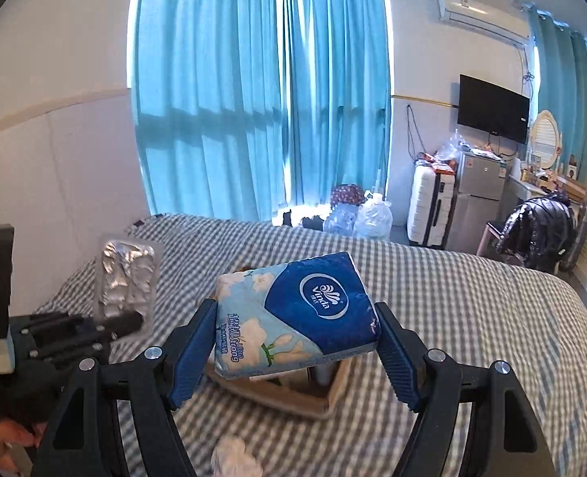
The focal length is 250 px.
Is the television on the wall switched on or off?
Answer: It looks switched off, as its screen is dark.
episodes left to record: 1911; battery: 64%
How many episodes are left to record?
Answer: There are 1911 episodes left to record.
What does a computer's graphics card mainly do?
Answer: It produces the images that are shown on the screen.
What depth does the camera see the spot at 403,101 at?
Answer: ~1698 millimetres.
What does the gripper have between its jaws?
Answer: It is holding a blue and white Vinda pack.
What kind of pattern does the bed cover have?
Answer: It has a dark and light checked pattern.
